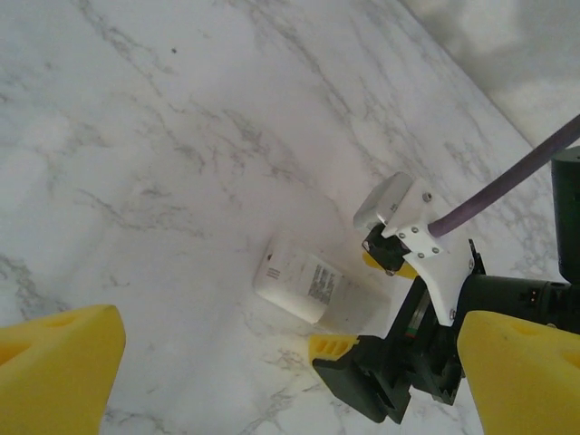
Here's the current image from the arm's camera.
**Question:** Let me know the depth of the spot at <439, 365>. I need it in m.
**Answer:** 0.200 meters.

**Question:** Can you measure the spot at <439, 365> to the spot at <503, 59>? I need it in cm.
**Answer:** 51.7 centimeters.

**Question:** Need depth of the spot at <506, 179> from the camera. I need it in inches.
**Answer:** 6.3 inches.

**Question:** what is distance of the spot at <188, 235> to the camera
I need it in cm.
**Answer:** 24.3 centimeters.

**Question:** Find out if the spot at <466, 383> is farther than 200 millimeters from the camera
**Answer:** Yes.

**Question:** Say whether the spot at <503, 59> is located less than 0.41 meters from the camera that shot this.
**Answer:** No.

